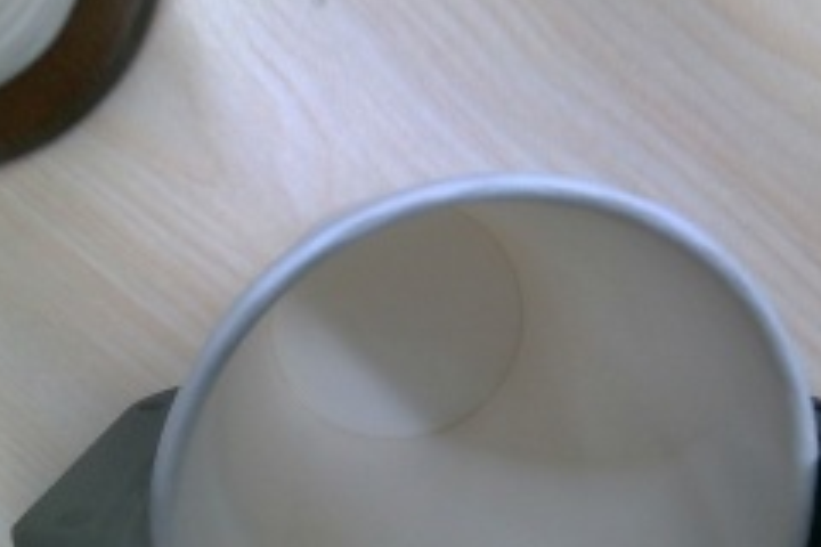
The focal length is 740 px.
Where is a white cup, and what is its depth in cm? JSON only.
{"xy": [484, 476], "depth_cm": 12.4}
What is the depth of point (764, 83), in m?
0.178
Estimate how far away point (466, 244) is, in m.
0.135
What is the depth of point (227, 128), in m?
0.165
